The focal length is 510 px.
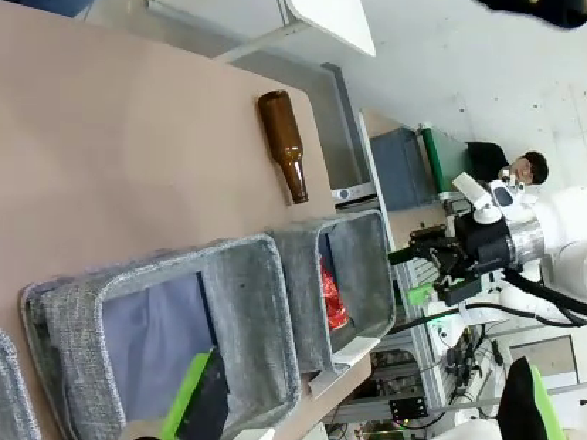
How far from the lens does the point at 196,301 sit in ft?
2.057

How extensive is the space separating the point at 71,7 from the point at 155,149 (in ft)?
0.855

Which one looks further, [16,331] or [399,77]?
[399,77]

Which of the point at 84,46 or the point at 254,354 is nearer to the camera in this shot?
the point at 84,46

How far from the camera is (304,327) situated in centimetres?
72.7

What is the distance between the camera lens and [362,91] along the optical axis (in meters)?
3.873

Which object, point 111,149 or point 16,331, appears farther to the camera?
point 111,149

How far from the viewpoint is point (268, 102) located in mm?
858

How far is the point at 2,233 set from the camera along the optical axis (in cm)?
42.2

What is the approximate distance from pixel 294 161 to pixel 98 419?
1.900ft

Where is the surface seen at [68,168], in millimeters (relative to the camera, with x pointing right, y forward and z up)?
(-238, 508, 56)

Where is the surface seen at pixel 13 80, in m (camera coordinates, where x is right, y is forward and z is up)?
(-0.290, 0.464, 0.145)

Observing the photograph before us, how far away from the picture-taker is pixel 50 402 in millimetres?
409

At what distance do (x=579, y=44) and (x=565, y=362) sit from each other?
87.06 inches

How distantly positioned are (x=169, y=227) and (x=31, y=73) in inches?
9.82

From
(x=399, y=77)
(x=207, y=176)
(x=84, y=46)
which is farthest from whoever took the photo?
(x=399, y=77)

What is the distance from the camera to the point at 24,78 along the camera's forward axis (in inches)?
18.78

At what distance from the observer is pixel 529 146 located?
11.024ft

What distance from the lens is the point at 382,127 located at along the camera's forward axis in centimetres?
197.8

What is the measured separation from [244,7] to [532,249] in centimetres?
201.7

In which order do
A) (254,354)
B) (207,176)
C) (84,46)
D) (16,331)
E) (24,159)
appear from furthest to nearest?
(207,176)
(254,354)
(84,46)
(24,159)
(16,331)

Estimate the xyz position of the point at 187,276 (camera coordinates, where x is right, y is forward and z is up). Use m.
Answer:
(-0.131, 0.625, -0.068)

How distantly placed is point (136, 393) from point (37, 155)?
10.47 inches
